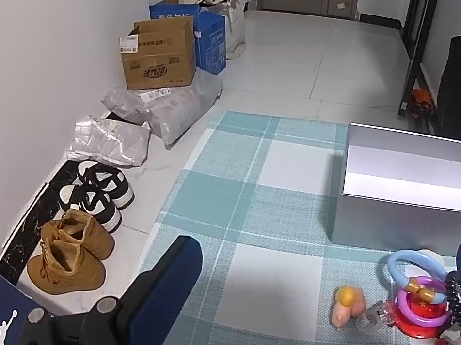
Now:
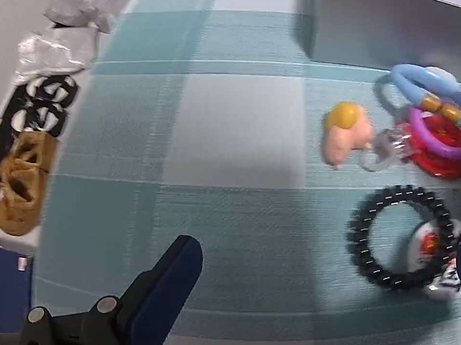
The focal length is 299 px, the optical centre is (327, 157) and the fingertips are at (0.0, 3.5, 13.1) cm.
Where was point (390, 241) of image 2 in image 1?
out of view
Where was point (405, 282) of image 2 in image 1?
out of view
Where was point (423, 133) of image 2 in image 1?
[405, 308]
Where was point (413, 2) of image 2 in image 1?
[407, 208]
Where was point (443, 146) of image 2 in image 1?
[418, 318]
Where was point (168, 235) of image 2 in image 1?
out of view
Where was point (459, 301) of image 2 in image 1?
out of view
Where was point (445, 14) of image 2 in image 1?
[433, 214]
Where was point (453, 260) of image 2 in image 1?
out of view
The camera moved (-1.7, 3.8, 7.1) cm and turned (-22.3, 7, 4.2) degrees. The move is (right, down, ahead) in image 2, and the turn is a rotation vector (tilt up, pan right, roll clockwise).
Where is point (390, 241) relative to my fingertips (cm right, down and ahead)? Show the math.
In image 1: out of view, so can't triangulate
Depth ~ 14.0 cm
Right of the camera ~ 3.1 cm
Down from the camera ~ 4.1 cm
Offset = (right, down, depth) - fingertips = (3.1, 4.1, 14.0) - (0.0, 3.5, 13.1) = (3.1, 0.6, 0.9) cm
Between the fingers? maybe
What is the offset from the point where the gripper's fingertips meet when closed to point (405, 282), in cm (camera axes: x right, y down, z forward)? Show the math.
In image 1: out of view, so can't triangulate
Depth ~ 12.4 cm
Right of the camera ~ 3.5 cm
Down from the camera ~ 5.6 cm
Offset = (right, down, depth) - fingertips = (3.5, 5.6, 12.4) - (0.0, 3.5, 13.1) = (3.5, 2.1, -0.7) cm
Between the fingers? no
